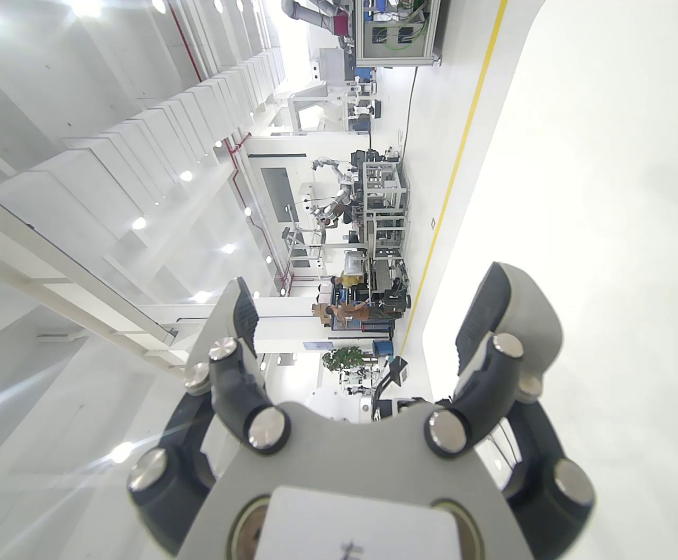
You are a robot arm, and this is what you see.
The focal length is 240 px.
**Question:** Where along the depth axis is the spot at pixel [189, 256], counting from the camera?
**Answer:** 17.8 feet

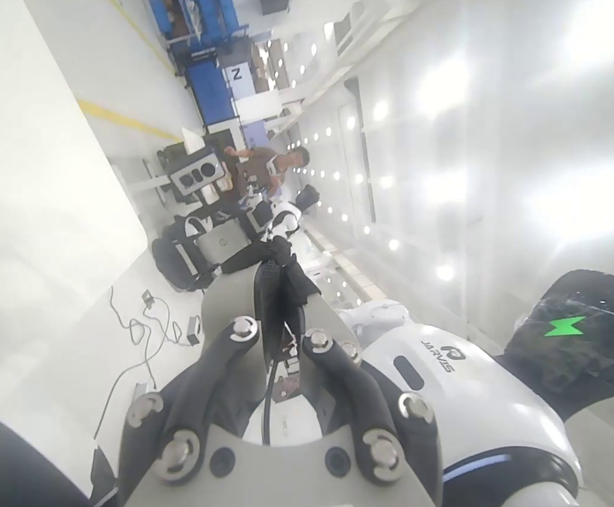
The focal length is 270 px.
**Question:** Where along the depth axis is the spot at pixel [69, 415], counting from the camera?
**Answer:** 2.1 feet

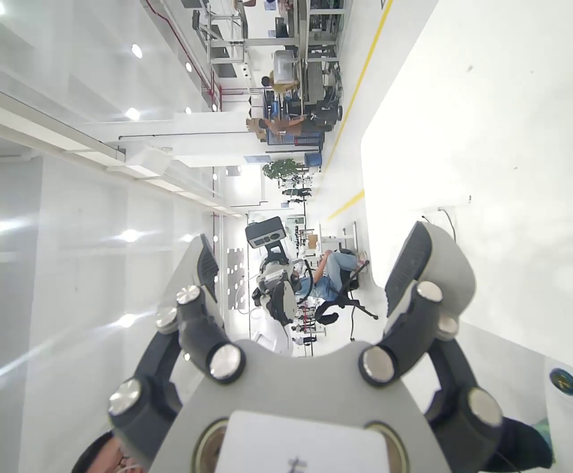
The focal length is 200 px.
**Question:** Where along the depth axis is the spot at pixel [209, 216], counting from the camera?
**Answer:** 25.7 feet

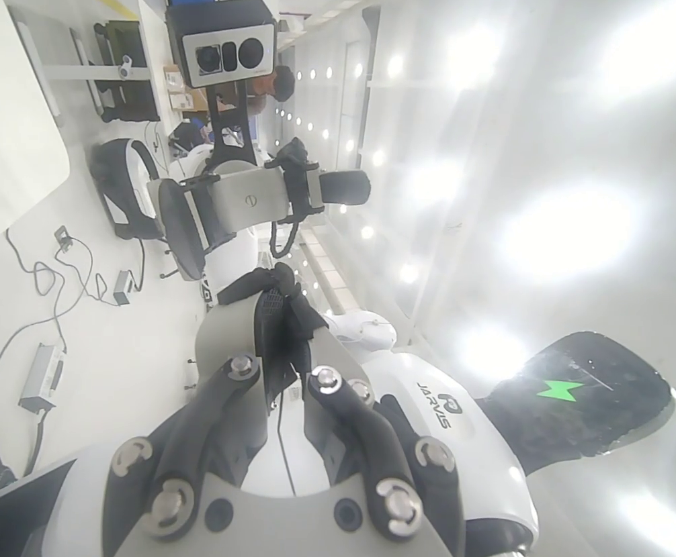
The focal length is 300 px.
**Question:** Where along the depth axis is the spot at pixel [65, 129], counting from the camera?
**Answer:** 5.4 feet

